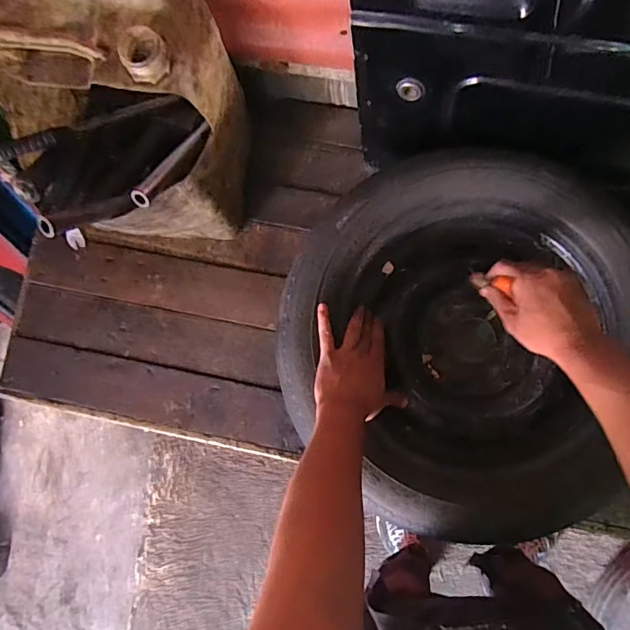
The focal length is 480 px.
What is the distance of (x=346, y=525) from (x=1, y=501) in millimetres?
1649

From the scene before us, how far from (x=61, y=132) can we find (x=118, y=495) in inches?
46.98

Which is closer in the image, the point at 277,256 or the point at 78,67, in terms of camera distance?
the point at 78,67

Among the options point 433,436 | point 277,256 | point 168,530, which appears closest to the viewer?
point 433,436

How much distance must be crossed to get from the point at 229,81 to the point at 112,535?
138.2cm

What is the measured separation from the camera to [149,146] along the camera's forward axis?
0.827 meters

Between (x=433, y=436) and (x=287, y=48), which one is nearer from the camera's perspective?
(x=433, y=436)

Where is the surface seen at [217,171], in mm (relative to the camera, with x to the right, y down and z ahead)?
(-138, -206, 755)

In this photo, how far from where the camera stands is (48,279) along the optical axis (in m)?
0.915

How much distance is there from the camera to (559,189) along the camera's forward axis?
64.6 centimetres

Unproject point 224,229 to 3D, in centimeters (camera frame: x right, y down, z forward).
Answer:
(-14.5, -13.7, 83.8)

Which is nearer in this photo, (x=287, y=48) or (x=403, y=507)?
(x=403, y=507)

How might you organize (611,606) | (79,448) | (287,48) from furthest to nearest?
1. (79,448)
2. (611,606)
3. (287,48)

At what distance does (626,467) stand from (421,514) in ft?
0.839

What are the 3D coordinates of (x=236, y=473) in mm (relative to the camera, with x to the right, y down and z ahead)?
(-231, 484, 1439)

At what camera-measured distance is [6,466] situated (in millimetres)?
1615

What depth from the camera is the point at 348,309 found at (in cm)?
67.0

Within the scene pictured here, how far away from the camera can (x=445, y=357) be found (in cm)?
68.9

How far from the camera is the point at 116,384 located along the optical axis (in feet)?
2.795

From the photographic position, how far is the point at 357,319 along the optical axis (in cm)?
65.8

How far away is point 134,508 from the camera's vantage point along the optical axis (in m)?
1.526

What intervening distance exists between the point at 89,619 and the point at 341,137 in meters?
1.554

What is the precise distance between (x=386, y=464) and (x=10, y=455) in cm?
151.6
